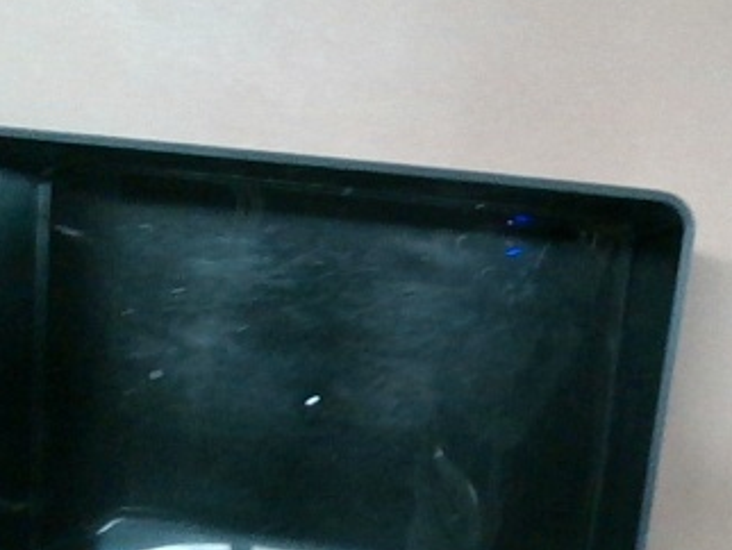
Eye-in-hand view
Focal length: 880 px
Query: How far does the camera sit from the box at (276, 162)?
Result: 35.7 cm.
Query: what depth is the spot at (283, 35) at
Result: 45.0 cm.
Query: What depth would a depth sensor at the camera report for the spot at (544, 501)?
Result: 43.3 cm.
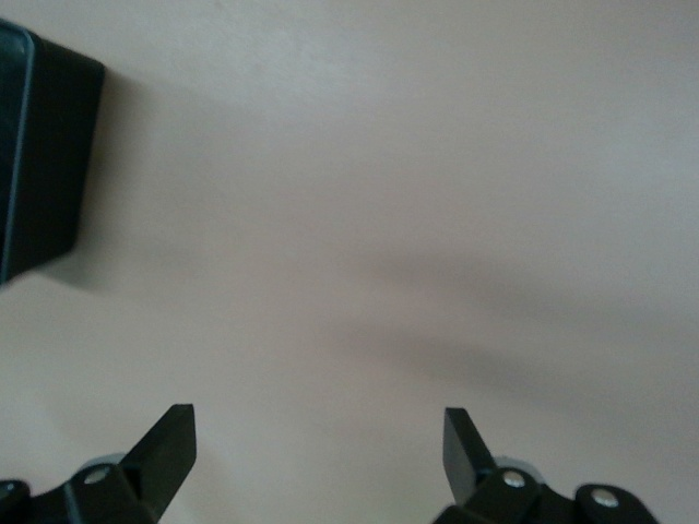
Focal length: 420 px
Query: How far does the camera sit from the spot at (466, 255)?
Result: 44.8 cm.
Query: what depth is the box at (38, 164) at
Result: 38.6 cm.
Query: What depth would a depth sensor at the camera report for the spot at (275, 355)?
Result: 50.1 cm.
